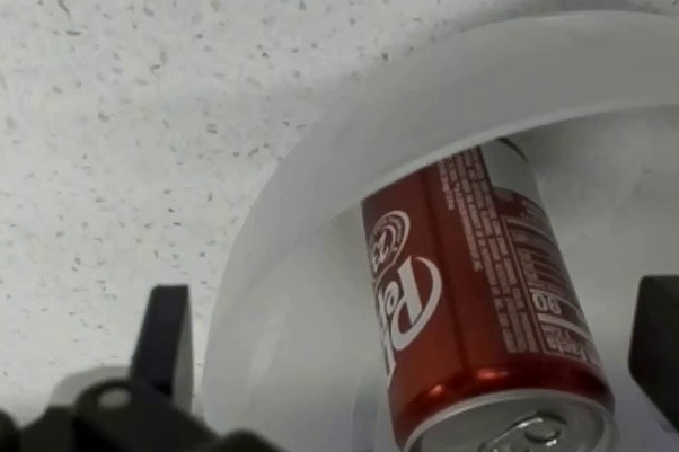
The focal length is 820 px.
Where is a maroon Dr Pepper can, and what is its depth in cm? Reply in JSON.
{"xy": [476, 310], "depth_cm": 21.2}
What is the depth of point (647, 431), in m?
0.307
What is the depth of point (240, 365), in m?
0.243
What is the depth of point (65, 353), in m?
0.355
